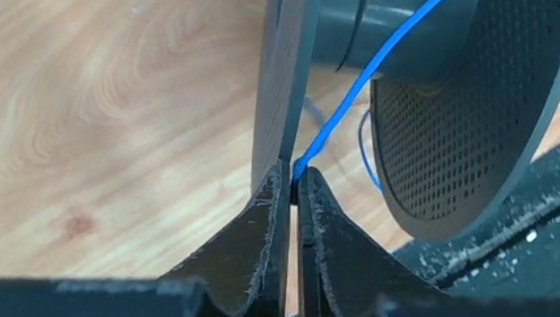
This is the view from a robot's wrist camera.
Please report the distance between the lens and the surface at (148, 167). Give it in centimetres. 32.4 cm
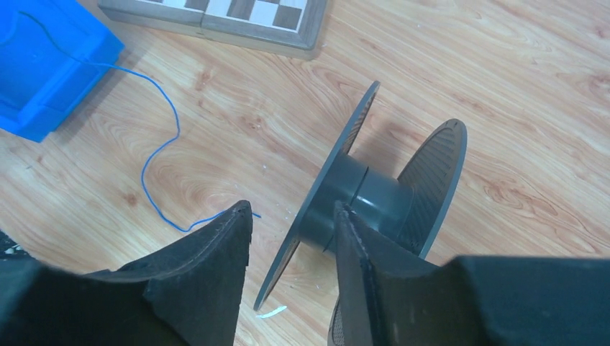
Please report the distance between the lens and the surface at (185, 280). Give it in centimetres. 6.8 cm
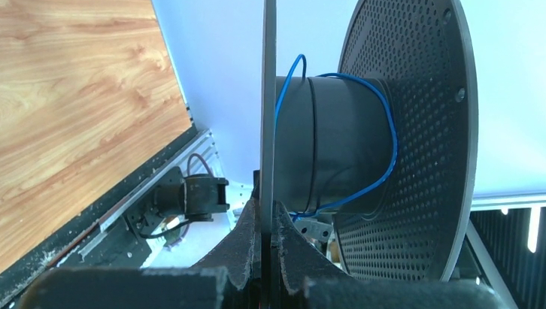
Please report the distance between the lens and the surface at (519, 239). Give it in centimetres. 375.1 cm
